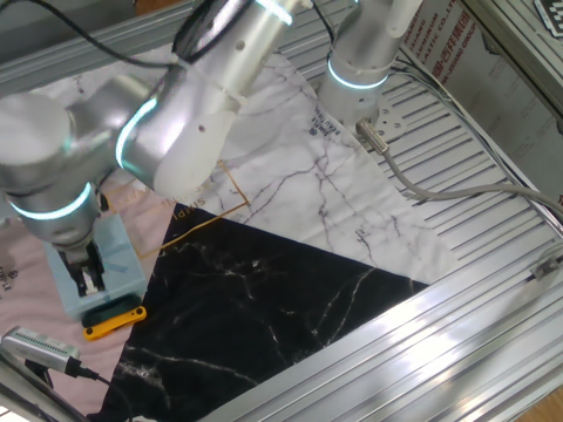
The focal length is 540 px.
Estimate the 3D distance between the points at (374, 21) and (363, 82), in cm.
14.8
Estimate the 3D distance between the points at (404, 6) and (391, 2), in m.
0.022
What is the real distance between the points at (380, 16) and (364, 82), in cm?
16.3
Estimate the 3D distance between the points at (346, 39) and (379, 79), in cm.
11.7
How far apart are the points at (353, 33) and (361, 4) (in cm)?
6.5
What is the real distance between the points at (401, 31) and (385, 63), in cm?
7.9
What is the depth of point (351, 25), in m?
0.991
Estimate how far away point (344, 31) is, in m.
1.014
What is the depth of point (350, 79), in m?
1.070
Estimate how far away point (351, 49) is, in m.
1.015
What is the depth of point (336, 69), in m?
1.082
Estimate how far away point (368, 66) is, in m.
1.029
